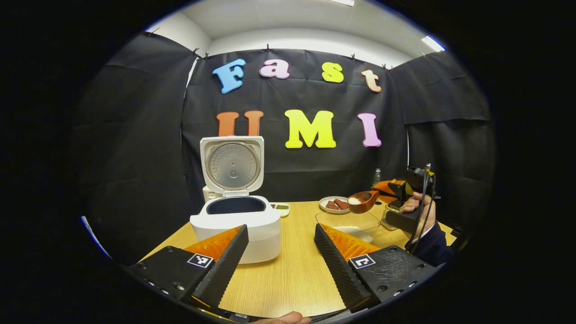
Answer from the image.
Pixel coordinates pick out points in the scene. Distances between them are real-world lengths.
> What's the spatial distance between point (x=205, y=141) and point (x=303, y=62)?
98.0 cm.
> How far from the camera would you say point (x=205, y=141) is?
39.8 cm.
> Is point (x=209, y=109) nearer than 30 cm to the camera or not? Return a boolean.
False
